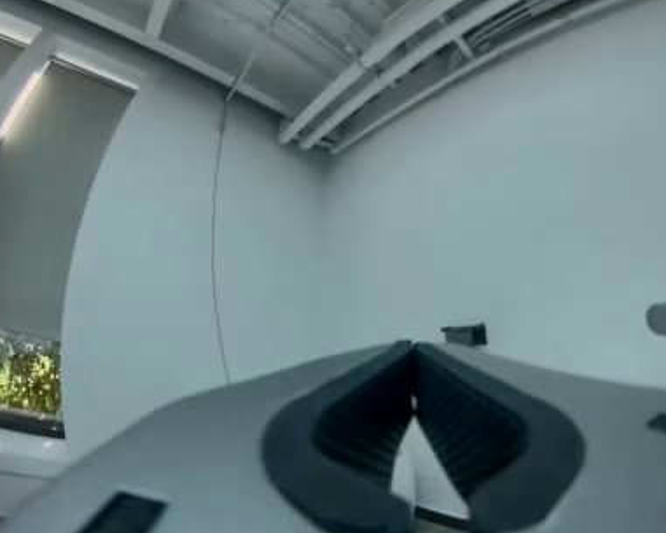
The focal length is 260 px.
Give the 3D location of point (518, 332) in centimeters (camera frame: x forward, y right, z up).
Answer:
(91.5, 74.2, -30.6)

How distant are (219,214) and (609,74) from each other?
2.41 metres

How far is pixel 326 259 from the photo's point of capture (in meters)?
2.12

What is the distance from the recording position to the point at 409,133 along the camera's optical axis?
5.512ft

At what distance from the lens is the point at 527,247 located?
0.93m

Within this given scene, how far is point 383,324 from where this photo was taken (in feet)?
5.01

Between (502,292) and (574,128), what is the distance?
0.87 meters

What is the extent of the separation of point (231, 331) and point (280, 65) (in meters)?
1.98

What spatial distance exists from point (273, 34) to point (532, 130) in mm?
1907

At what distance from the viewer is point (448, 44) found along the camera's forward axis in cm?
140.6

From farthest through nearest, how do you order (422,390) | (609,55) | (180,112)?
1. (180,112)
2. (609,55)
3. (422,390)

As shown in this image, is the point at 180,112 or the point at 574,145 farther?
the point at 180,112

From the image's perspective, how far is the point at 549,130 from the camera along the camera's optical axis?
0.88m

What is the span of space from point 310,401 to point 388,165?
1912 millimetres

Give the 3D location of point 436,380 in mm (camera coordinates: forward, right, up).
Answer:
(95, 38, -45)

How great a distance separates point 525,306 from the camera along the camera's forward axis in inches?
35.64

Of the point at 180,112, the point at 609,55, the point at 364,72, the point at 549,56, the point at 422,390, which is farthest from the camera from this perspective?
the point at 180,112

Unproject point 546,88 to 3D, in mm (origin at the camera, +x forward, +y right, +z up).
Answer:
(895, 1091, 945)

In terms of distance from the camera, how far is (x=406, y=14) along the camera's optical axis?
1150 millimetres

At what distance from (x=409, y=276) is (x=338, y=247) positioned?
73.5 centimetres

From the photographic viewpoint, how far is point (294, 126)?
6.491 ft

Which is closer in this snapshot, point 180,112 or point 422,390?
point 422,390
